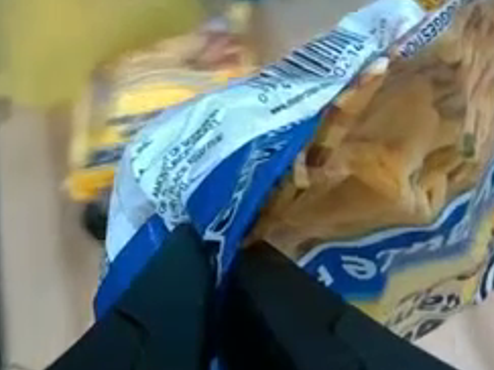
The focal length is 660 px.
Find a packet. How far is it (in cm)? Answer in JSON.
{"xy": [159, 76], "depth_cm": 44.3}
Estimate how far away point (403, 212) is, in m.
0.124
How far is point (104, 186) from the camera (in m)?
0.443
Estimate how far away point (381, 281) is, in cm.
12.9
